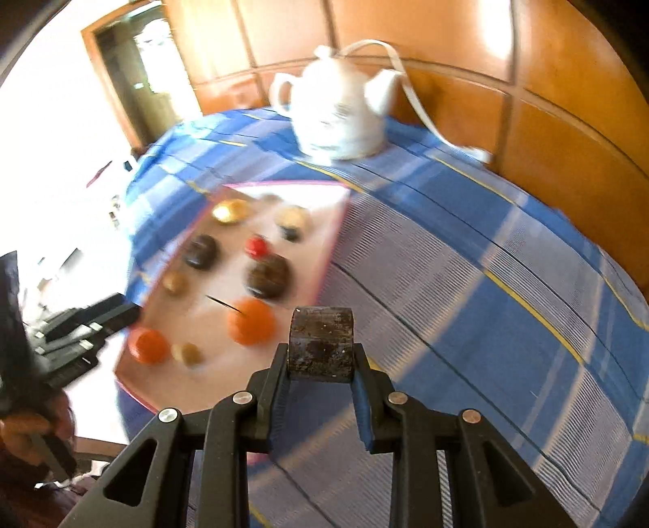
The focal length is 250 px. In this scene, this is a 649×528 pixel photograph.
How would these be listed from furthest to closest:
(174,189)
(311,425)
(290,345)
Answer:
(174,189), (311,425), (290,345)

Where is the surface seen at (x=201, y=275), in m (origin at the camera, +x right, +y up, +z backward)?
(-0.141, 0.009, -0.275)

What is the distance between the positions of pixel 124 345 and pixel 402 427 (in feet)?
0.906

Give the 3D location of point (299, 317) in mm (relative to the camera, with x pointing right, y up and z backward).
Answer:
(-9, -15, -107)

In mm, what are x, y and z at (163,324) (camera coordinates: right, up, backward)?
(-180, -47, -244)

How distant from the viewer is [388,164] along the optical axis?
35.1 cm

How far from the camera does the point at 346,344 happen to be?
10.0cm

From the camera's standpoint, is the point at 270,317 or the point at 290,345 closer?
the point at 290,345

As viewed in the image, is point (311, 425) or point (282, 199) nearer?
point (311, 425)

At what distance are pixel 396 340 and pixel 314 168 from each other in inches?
11.62

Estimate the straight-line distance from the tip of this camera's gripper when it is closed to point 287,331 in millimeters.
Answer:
93

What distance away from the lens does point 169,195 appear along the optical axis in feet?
1.441

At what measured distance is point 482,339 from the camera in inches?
7.36

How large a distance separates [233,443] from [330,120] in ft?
1.231

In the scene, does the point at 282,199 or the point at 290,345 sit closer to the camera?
the point at 290,345

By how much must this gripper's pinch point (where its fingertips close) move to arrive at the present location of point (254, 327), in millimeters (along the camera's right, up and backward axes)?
(-53, 1, -64)

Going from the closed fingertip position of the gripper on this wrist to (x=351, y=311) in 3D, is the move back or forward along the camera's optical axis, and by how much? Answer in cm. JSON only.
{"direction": "back", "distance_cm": 2.1}

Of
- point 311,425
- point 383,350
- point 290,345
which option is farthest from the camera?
point 383,350

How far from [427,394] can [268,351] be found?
0.138m

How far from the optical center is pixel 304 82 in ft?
0.949

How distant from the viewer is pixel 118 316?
155 mm

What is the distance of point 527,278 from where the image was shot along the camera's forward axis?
0.207 m

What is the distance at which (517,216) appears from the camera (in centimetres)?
25.4

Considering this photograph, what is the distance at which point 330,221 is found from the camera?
286 millimetres

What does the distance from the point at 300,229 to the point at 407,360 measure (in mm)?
171

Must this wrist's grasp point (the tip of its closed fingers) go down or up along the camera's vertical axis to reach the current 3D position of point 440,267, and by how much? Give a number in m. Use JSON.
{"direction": "up", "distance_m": 0.053}

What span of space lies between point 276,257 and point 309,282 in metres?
0.040
